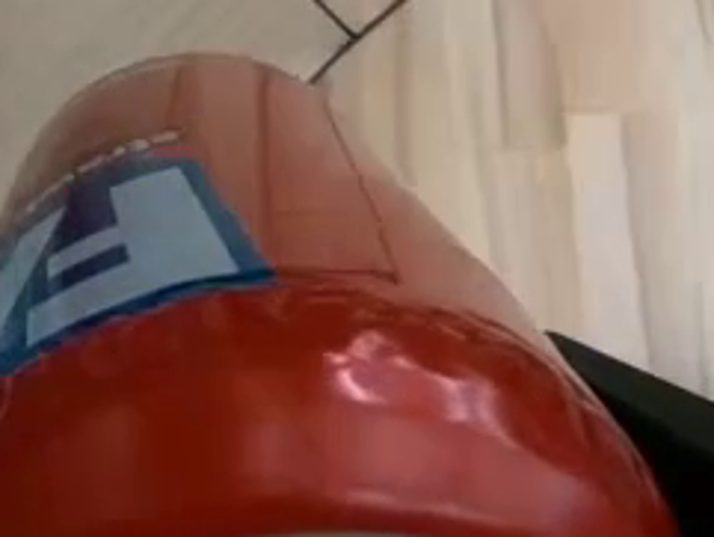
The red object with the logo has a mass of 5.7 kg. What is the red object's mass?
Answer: 5.7 kg
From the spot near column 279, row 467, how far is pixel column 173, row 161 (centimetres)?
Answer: 4.6
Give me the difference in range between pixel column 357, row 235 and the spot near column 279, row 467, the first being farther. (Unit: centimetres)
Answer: 2.3
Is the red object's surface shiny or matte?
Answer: The red object's surface is shiny.
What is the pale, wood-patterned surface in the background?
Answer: It looks like a floor with a wood-plank pattern.
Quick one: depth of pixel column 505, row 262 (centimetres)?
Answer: 38.7
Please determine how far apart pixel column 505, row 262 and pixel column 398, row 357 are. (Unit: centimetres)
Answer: 32.6
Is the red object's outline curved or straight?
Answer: Curved
